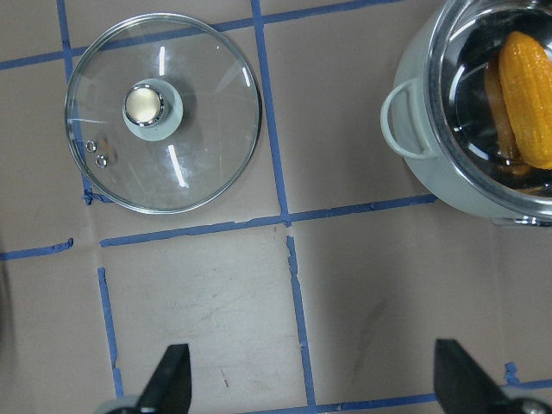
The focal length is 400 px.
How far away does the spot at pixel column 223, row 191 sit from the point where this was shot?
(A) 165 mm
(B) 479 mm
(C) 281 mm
B
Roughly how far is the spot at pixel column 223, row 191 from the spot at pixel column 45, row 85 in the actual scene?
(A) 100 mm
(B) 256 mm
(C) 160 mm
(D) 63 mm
B
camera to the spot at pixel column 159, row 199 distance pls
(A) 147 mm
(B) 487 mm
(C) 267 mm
B
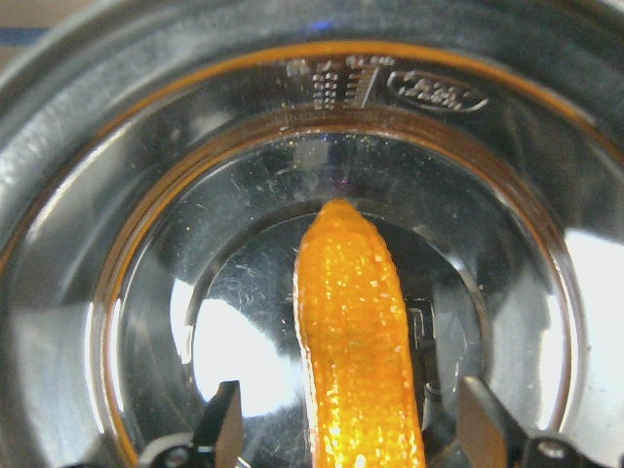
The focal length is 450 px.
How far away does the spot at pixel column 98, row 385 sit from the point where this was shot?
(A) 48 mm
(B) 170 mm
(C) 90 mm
B
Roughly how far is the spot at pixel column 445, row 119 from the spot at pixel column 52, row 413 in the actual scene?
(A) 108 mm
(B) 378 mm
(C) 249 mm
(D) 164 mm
D
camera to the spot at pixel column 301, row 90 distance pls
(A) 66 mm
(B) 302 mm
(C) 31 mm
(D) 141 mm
D
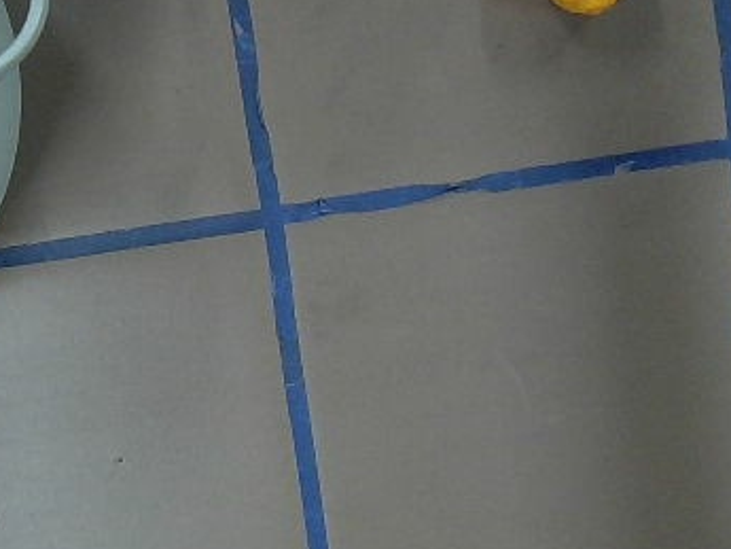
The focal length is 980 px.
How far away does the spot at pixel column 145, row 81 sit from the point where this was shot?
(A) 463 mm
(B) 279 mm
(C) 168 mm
A
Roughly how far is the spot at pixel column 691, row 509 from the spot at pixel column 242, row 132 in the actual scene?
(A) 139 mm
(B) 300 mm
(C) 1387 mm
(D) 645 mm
B
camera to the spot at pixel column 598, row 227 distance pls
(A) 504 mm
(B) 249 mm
A
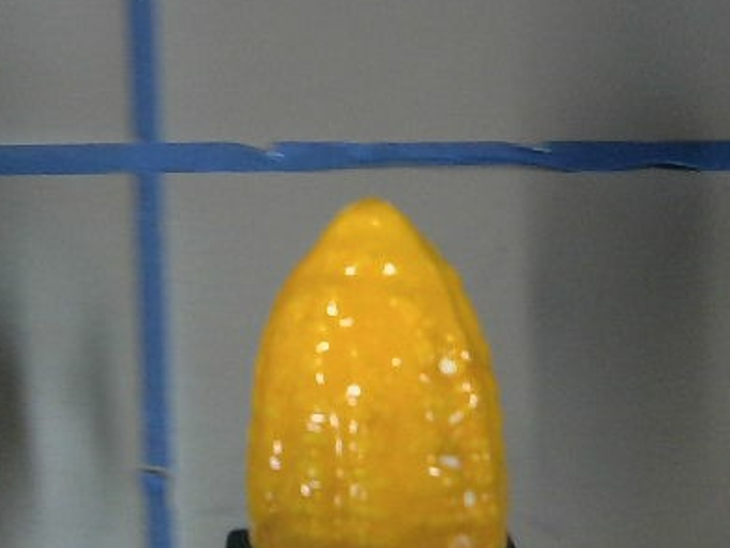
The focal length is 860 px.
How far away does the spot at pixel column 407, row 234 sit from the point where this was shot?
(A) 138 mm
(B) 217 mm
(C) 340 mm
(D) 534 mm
A
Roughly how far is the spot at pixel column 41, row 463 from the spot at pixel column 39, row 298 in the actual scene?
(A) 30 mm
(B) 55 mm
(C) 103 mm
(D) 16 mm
B
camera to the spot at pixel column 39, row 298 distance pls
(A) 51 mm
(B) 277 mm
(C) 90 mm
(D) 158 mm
B
